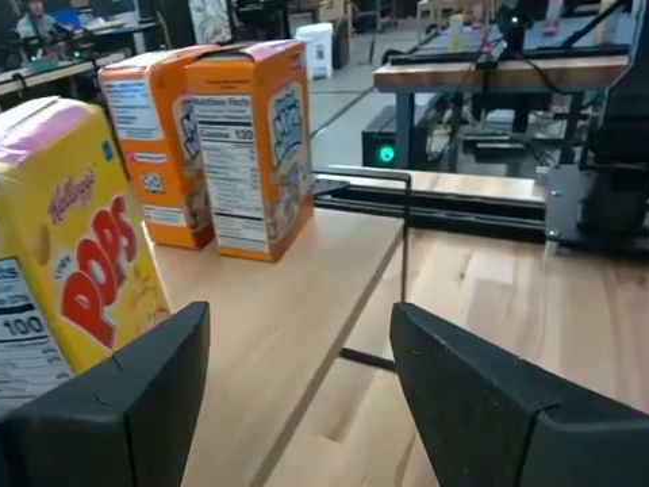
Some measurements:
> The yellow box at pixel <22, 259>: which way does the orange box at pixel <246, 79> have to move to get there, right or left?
left
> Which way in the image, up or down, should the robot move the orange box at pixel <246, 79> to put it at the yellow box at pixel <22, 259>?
down
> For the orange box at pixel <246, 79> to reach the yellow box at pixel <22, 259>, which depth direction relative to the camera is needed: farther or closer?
closer
